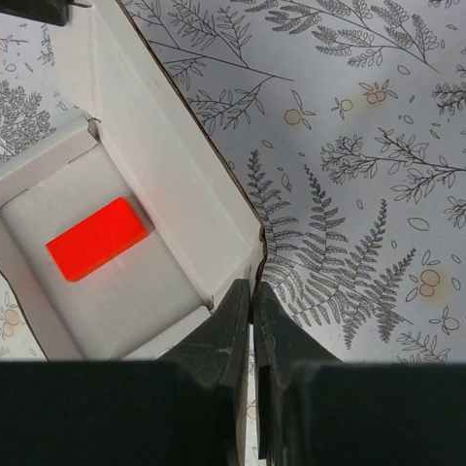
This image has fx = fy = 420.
Q1. Planning a pinch grasp on the small red block: how wide is it? Round it. Say it as you would aloud.
A1. Three centimetres

Q2. Okay, and how long is the small red block? Round it. Say it as you would aloud.
A2. Five centimetres

Q3. How far does the box lie from the point of view of this shot? Round it. Say it as you would aloud.
A3. Twenty-four centimetres

